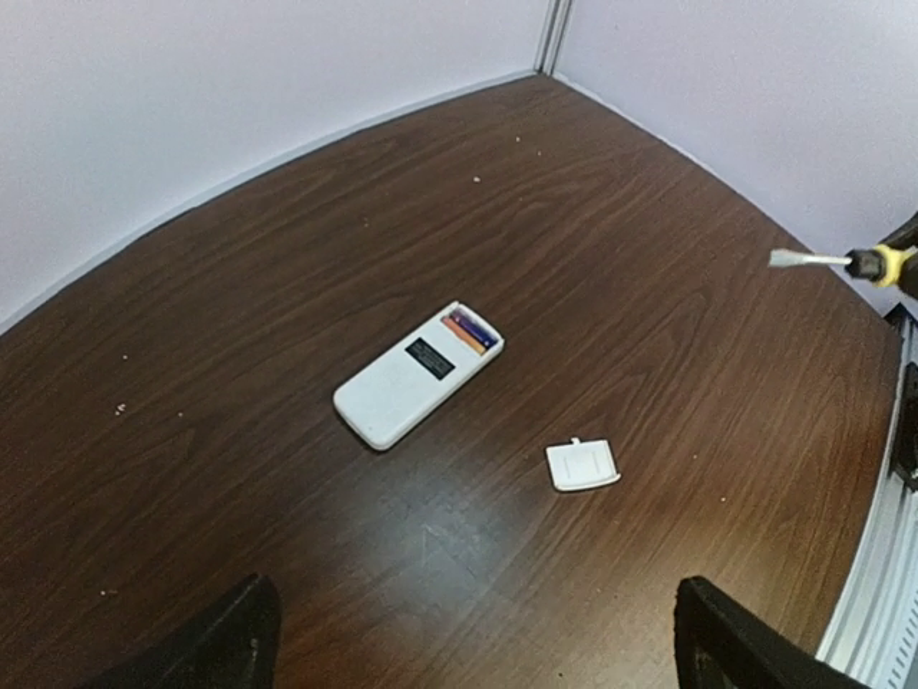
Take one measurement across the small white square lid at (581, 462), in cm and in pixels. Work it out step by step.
True size ≈ 4.0 cm
Edge pixels: (575, 437), (588, 489)
Apparent size = √((588 - 575)² + (489 - 437)²) = 54 px
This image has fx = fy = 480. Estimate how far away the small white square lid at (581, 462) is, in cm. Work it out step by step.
Depth = focal length × true size / apparent size = 480 × 4.0 / 54 = 35.6 cm
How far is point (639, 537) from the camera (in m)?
0.314
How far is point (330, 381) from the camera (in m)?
0.350
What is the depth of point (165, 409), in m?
0.316
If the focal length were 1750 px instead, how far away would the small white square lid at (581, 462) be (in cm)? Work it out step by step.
Depth = focal length × true size / apparent size = 1750 × 4.0 / 54 = 129.6 cm
